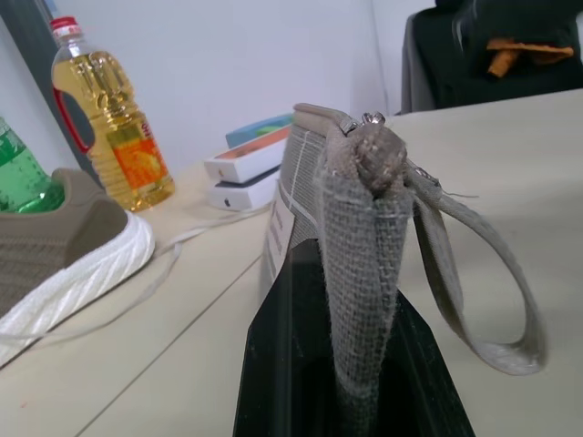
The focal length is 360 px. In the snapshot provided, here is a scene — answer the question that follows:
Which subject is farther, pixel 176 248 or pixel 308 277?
pixel 176 248

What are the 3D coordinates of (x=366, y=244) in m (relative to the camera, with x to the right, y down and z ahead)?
(0.011, 0.004, 0.056)

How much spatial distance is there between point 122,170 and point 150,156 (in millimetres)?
46

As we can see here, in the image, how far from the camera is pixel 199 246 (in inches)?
14.48

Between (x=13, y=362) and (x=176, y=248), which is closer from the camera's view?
(x=13, y=362)

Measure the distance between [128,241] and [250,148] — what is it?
0.195m

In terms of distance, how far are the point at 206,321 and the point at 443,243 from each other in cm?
20.8

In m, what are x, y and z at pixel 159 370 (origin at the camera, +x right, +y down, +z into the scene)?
(-0.080, 0.092, 0.216)

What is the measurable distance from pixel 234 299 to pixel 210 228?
0.152 m

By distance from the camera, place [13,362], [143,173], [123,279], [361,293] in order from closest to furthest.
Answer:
[361,293], [13,362], [123,279], [143,173]

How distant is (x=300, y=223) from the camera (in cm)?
12.6

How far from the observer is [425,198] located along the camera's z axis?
69 millimetres

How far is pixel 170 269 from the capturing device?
0.336 metres

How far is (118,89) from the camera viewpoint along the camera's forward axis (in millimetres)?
496

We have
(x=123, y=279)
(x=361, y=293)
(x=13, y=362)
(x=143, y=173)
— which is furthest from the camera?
(x=143, y=173)

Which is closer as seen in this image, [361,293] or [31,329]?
[361,293]

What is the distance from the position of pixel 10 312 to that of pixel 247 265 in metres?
0.181

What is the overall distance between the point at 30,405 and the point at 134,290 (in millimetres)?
112

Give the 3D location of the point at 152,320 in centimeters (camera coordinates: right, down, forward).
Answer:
(-10.4, 7.6, 26.8)

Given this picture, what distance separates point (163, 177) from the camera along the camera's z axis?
0.549m

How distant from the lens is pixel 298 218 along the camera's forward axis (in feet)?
0.419

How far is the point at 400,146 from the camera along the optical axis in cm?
6.4

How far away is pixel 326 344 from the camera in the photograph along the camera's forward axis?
6.0 centimetres
